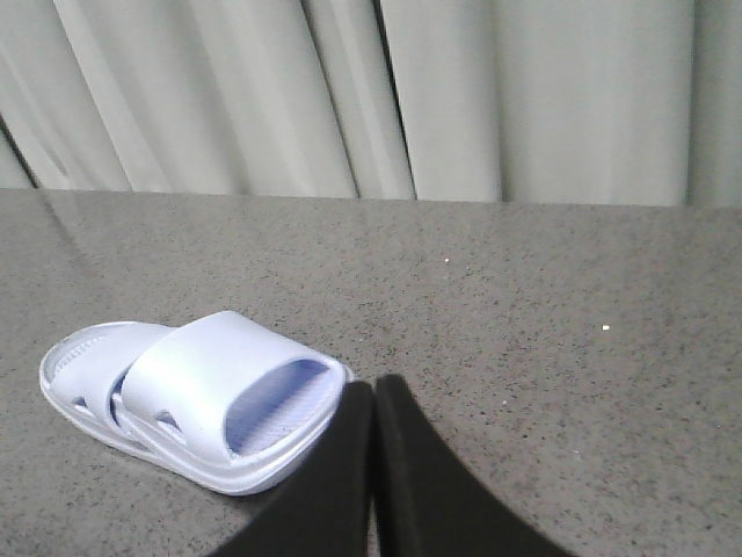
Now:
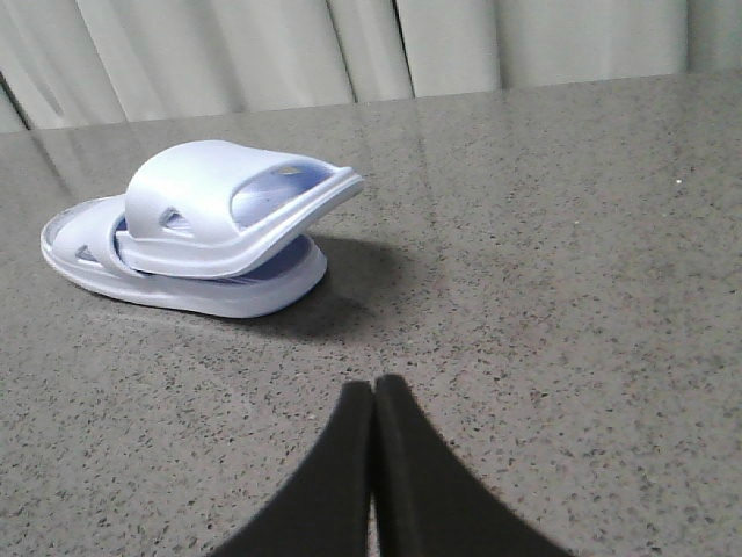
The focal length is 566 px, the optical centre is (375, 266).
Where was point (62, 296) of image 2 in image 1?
[58, 430]
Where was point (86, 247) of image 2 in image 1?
[83, 400]
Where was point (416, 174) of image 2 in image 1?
[412, 310]
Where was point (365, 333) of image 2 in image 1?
hidden
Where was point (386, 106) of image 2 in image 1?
[387, 207]
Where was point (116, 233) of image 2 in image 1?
[113, 396]
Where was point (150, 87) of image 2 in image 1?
[156, 163]
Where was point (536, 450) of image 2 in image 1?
out of view
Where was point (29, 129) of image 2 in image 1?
[36, 187]
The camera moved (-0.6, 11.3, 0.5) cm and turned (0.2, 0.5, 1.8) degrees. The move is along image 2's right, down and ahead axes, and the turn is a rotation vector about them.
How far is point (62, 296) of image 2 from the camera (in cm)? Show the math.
Same point in image 1: (58, 430)
Lens distortion: small
With the camera's turn undone = (58, 430) rotated by (-0.2, -0.5, -1.8) degrees = (57, 443)
Shift in y = 443 − 296 = 147 px
Pixels from centre = 443 − 266 = 177 px
Depth = (focal length × move down − pixels from centre × move ahead) / shift = (566 × 11.3 − 177 × 0.5) / 147 = (6395.8 − 88.5) / 147 = 6307.3 / 147 = 42.9 cm
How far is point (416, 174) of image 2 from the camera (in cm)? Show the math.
Same point in image 1: (412, 310)
Lens distortion: small
With the camera's turn undone = (412, 310) rotated by (-0.2, -0.5, -1.8) degrees = (408, 311)
Shift in y = 311 − 174 = 137 px
Pixels from centre = 311 − 266 = 45 px
Depth = (focal length × move down − pixels from centre × move ahead) / shift = (566 × 11.3 − 45 × 0.5) / 137 = (6395.8 − 22.5) / 137 = 6373.3 / 137 = 46.5 cm
